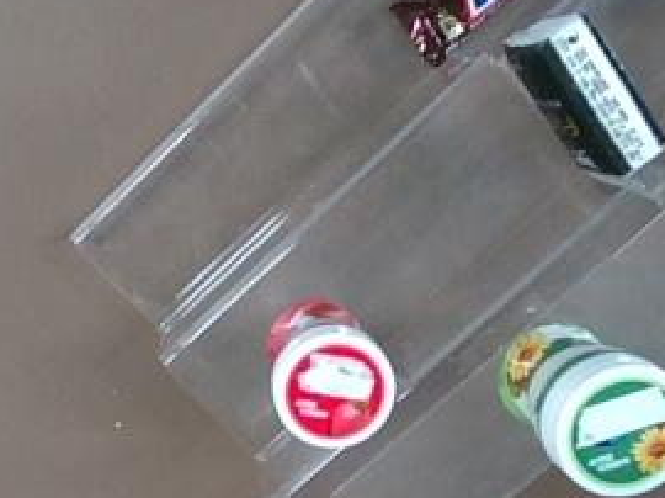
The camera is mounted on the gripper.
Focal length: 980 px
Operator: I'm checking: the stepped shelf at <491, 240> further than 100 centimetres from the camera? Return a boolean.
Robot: False
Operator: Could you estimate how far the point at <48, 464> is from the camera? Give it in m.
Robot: The point at <48, 464> sits 0.600 metres from the camera.
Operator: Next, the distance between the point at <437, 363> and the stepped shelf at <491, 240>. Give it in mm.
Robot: A straight line from the point at <437, 363> to the stepped shelf at <491, 240> would be 81 millimetres long.
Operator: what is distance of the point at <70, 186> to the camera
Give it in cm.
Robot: The z-distance from the camera to the point at <70, 186> is 57.6 centimetres.
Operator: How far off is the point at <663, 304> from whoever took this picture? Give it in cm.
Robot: In this image, the depth of the point at <663, 304> is roughly 57.3 centimetres.
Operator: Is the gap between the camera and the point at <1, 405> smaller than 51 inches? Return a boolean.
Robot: True
